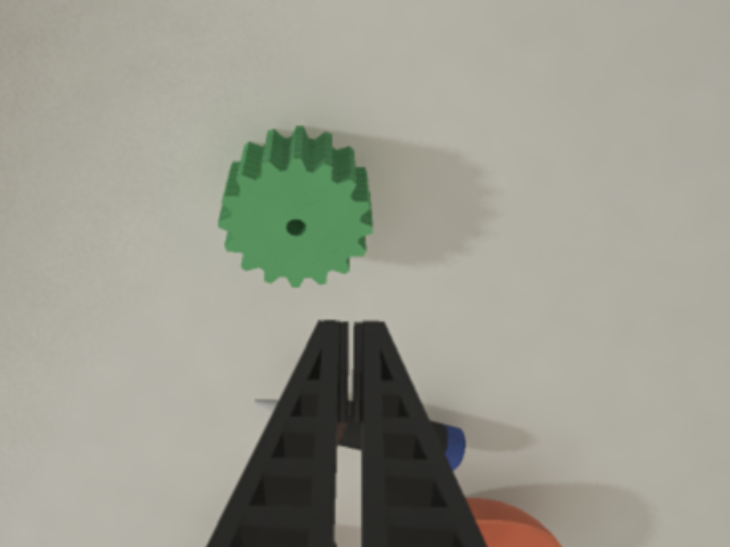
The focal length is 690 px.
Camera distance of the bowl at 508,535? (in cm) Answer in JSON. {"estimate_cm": 33.9}
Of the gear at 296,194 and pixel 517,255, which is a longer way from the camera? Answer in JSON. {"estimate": "pixel 517,255"}
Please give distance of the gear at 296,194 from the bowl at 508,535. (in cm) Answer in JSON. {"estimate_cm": 22.7}
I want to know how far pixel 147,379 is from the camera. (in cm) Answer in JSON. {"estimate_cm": 27.0}
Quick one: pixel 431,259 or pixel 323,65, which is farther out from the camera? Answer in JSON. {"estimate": "pixel 431,259"}
